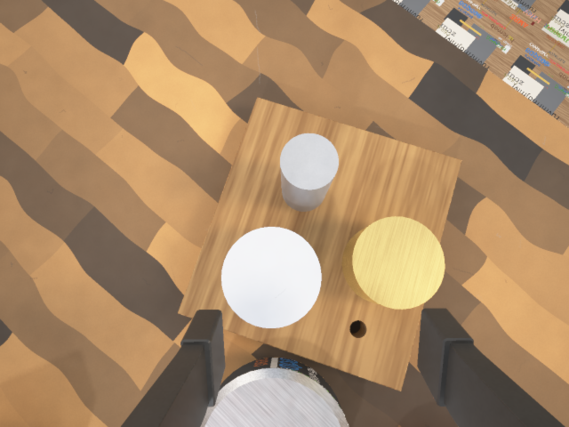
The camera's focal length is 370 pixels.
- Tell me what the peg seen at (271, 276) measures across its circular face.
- ~52 mm
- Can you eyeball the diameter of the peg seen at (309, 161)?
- ~28 mm
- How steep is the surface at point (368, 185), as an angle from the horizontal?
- ~0°
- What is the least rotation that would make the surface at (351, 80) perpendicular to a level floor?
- ~90°
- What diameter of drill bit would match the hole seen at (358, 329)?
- ~10 mm
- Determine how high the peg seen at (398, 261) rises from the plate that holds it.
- ~36 mm
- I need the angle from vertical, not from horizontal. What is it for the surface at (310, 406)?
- ~90°
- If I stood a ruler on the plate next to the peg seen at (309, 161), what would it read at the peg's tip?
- ~59 mm
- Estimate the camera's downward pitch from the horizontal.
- ~80°
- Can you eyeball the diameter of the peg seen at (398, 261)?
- ~47 mm
